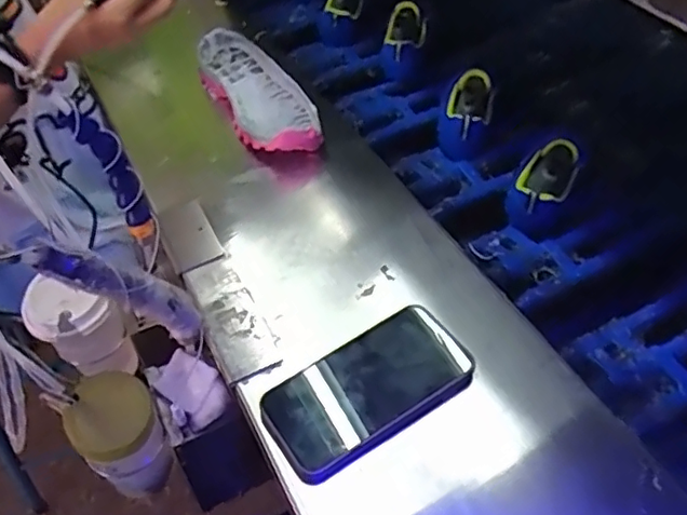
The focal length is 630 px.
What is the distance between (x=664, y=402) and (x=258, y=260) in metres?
0.369

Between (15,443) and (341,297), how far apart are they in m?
0.367

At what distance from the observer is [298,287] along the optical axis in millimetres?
587

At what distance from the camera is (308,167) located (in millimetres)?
710

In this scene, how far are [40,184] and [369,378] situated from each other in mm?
542

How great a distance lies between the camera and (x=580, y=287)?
0.627 metres

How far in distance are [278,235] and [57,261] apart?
0.776ft

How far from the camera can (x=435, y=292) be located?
575 mm

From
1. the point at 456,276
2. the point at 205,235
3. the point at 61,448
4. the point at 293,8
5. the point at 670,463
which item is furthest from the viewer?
the point at 61,448

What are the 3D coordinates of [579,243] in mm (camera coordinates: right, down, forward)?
(236, -14, 661)

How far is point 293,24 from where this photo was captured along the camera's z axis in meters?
1.010

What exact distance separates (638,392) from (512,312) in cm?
11.9

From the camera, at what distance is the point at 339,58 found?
0.921m

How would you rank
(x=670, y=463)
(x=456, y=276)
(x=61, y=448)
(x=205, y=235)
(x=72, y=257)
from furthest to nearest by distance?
(x=61, y=448) → (x=205, y=235) → (x=456, y=276) → (x=670, y=463) → (x=72, y=257)

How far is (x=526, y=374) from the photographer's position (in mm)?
530

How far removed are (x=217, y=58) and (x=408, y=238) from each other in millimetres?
389

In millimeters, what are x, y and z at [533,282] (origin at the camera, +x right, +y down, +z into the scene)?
(183, 24, 632)

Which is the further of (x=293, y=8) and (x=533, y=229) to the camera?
(x=293, y=8)

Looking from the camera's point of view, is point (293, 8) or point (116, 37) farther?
point (293, 8)

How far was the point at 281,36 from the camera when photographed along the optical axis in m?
0.999

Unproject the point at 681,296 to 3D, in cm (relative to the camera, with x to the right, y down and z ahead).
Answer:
(31.4, 3.7, 62.0)

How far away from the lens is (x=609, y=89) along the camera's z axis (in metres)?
0.833

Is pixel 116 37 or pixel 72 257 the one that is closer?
pixel 72 257
